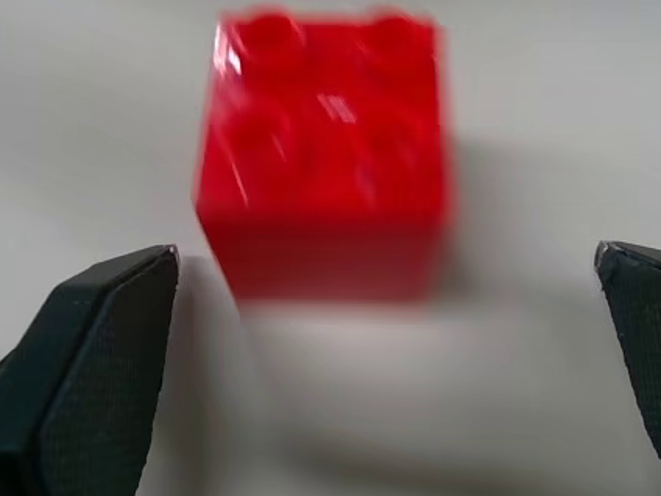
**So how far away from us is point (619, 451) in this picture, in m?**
Approximately 0.091 metres.

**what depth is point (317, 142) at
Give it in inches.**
Looks like 3.1 inches.

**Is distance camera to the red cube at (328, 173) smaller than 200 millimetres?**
yes

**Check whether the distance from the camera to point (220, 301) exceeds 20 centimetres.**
no

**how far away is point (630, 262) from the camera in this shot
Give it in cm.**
Point (630, 262) sits about 9.0 centimetres away.

